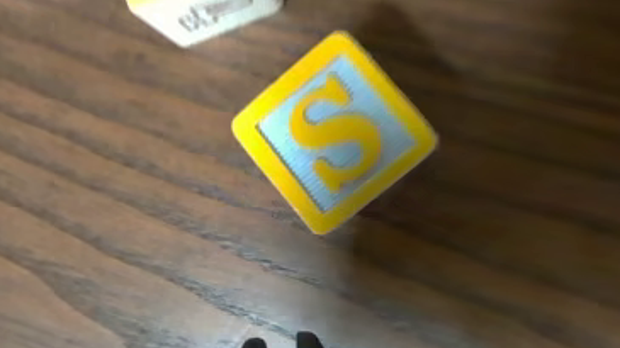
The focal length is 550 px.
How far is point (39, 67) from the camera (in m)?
0.158
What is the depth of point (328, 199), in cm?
10.8
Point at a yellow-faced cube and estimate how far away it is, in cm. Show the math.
Pixel: (333, 134)
Endpoints: (271, 182), (393, 83)
Span in the image = √((393 - 271)² + (182 - 83)²) = 157 px
Real span ≈ 3.0 cm
Distance = focal length × real span / span in the image = 550 × 3.0 / 157 = 10.5 cm
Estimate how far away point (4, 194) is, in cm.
15.9
